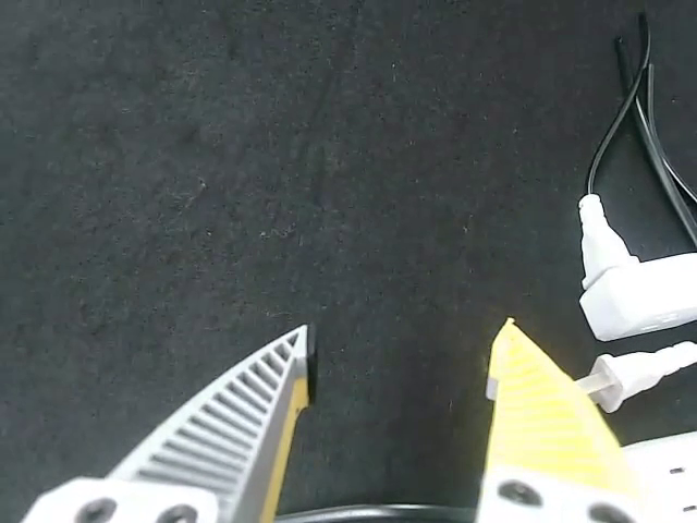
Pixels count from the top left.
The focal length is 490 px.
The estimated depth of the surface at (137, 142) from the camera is 23 cm.
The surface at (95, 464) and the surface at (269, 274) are 9 cm apart.
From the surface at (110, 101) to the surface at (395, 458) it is 20 cm.
